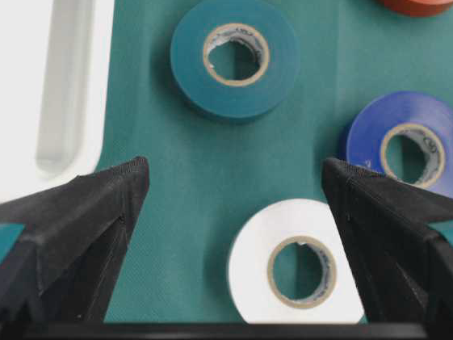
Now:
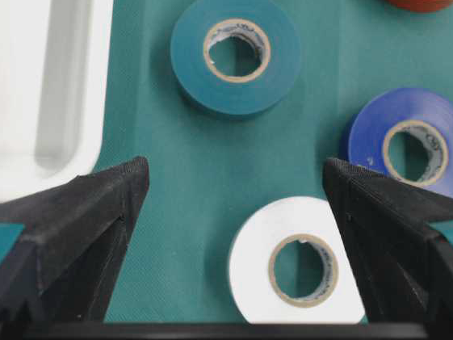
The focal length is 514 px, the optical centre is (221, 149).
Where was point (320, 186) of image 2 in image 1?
[320, 188]
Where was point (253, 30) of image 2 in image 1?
[252, 34]
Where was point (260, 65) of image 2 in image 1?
[259, 68]
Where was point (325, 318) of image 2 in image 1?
[323, 319]
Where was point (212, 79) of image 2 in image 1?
[212, 83]
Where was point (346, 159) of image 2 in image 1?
[345, 160]
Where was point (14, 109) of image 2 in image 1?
[17, 112]
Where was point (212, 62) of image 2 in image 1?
[212, 66]
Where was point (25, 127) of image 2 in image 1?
[27, 129]
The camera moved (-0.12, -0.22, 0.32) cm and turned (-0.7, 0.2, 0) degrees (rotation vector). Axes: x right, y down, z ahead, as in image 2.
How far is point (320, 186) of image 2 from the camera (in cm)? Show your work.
Match in image 1: (320, 188)
Lens distortion: small
Without the rotation = (320, 188) rotated by (0.7, -0.2, 0) degrees = (318, 182)
Parallax in y = 182 - 186 = -4 px, too small to triangulate
Depth by eye: about 29.0 cm
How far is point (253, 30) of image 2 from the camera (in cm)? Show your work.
Match in image 1: (252, 34)
Lens distortion: small
Without the rotation = (252, 34) rotated by (0.7, -0.2, 0) degrees = (250, 27)
Parallax in x = 250 - 253 = -3 px, too small to triangulate
Depth by eye: about 28.4 cm
